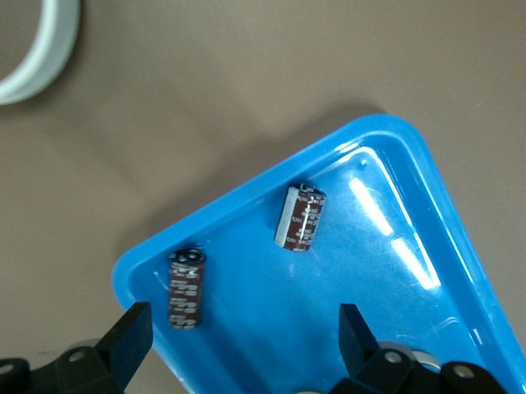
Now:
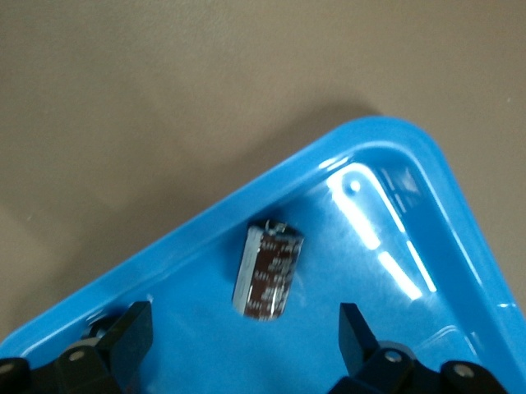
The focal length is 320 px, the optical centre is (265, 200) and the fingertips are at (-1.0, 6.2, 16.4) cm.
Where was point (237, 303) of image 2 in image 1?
[278, 239]
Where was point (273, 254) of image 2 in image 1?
[305, 205]
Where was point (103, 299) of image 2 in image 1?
[178, 238]
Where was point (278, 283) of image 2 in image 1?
[308, 226]
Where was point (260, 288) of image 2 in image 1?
[295, 228]
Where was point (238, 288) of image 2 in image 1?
[280, 229]
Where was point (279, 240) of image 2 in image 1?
[309, 196]
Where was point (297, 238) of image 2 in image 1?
[322, 196]
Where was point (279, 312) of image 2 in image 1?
[307, 246]
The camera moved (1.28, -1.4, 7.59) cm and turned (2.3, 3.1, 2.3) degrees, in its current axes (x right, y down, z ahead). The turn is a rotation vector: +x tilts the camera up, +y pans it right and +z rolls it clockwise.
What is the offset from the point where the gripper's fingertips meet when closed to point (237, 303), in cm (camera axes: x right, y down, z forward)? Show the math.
Match in image 1: (278, 239)
Lens distortion: small
Corrected for the turn = (278, 239) rotated by (-2.3, -3.1, -2.3) degrees = (263, 252)
Shift in y = 252 - 303 = -51 px
Pixels from centre = 252 - 200 = 52 px
Depth = (focal length * move down - pixels from centre * move ahead) / shift = (320 * (-1.4) - 52 * 7.59) / (-51) = (-448 - 394.68) / (-51) = -842.68 / (-51) = 16.5 cm
Right of the camera = (x - centre x) * depth / focal length = (237 - 265) * 16.5 / 320 = -1.4 cm
Down from the camera = (y - centre y) * depth / focal length = (303 - 200) * 16.5 / 320 = 5.3 cm
From the fingertips = (right, down, depth) - fingertips = (-1.4, 5.3, 16.5) - (-1.0, 6.2, 16.4) = (-0.4, -0.9, 0.1) cm
Between the fingers? yes
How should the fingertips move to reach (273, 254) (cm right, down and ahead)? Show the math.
Match in image 1: (305, 205)
Lens distortion: small
Corrected for the turn = (305, 205) rotated by (-2.3, -3.1, -2.3) degrees = (288, 217)
Shift in y = 217 - 254 = -37 px
Pixels from centre = 217 - 200 = 17 px
Depth = (focal length * move down - pixels from centre * move ahead) / shift = (320 * (-1.4) - 17 * 7.59) / (-37) = (-448 - 129.03) / (-37) = -577.03 / (-37) = 15.6 cm
Right of the camera = (x - centre x) * depth / focal length = (273 - 265) * 15.6 / 320 = 0.4 cm
Down from the camera = (y - centre y) * depth / focal length = (254 - 200) * 15.6 / 320 = 2.6 cm
From the fingertips = (right, down, depth) - fingertips = (0.4, 2.6, 15.6) - (-1.0, 6.2, 16.4) = (1.4, -3.6, -0.8) cm
Between the fingers? no
